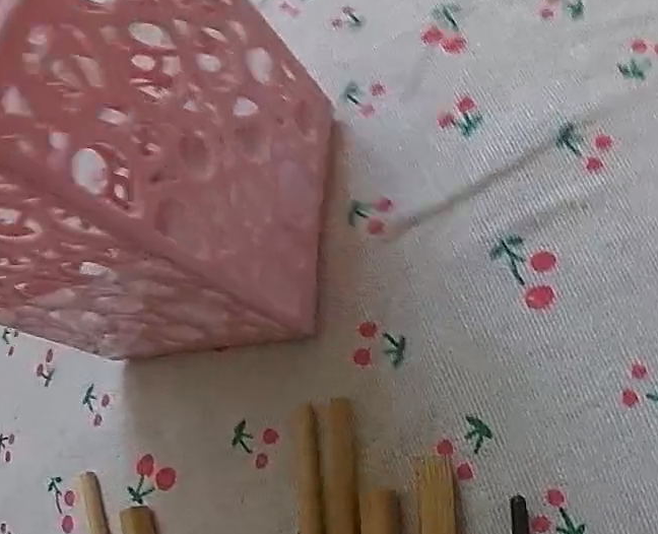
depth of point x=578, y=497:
10.8 cm.
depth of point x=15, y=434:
19.5 cm.
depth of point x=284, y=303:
13.6 cm.
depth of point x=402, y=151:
15.6 cm.
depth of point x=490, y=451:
11.9 cm.
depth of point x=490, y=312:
13.0 cm.
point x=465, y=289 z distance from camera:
13.5 cm.
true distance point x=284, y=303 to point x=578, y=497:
7.3 cm.
